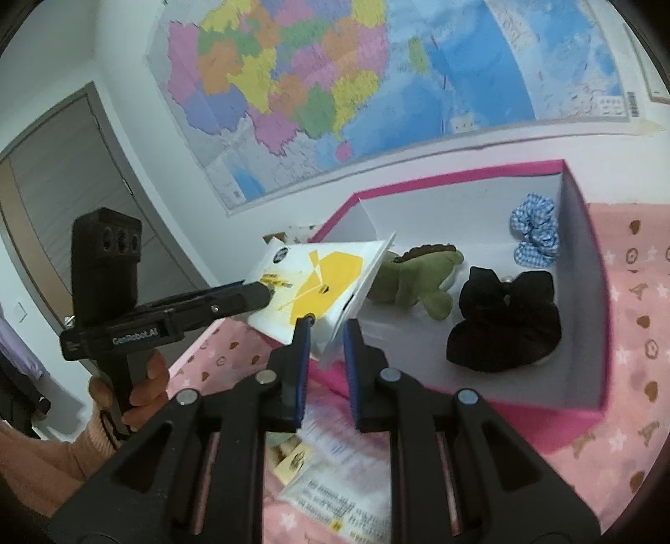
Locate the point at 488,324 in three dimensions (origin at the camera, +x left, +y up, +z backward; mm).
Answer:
(-134, -50, -177)

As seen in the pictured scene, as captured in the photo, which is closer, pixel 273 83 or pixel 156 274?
pixel 273 83

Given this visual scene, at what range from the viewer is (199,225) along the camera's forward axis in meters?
1.014

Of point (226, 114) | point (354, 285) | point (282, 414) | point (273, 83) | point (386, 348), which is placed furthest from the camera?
point (226, 114)

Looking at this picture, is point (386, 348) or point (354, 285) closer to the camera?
point (354, 285)

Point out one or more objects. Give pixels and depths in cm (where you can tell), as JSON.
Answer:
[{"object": "box", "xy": [587, 268]}, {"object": "door", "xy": [74, 176]}, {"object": "blue checked scrunchie", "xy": [535, 234], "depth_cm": 19.0}, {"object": "green plush", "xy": [419, 275], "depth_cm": 25.0}]

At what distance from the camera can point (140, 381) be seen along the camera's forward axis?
0.481 feet

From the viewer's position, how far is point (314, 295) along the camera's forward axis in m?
0.151

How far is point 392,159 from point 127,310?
0.346m

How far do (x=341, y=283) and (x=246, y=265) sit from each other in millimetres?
849

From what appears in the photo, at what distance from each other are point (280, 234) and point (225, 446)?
0.580 m

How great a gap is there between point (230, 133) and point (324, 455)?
58.3 cm

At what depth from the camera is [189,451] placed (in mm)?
46

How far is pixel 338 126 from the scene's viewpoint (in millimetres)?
333

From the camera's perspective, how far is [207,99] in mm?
456

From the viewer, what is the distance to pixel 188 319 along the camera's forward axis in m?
0.131

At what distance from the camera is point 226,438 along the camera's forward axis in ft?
0.169

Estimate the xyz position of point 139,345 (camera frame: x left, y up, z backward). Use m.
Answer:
(0.105, -0.047, -0.113)
